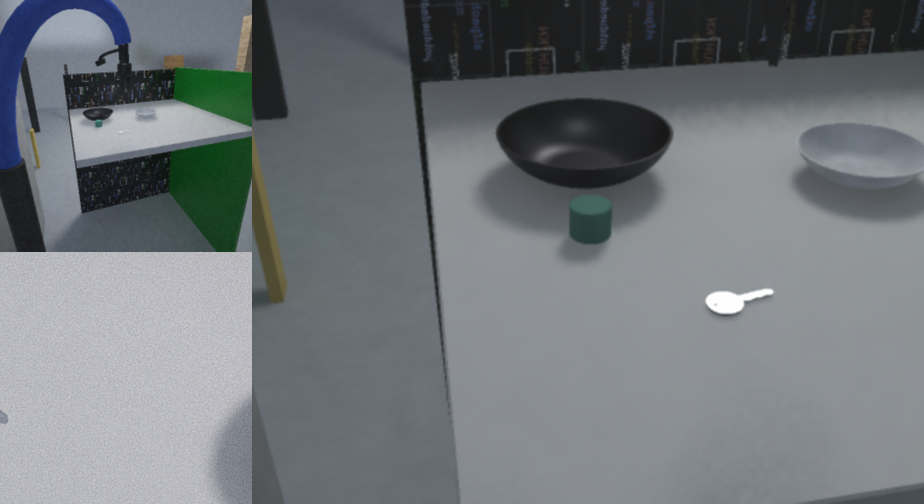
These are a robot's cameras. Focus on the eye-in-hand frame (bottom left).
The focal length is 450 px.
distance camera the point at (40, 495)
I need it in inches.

about 12.9 in

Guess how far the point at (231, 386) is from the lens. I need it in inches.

about 12.6 in

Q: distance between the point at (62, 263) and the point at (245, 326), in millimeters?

about 128 mm

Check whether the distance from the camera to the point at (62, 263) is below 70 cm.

yes

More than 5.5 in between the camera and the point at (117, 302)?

yes

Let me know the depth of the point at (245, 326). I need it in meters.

about 0.307 m

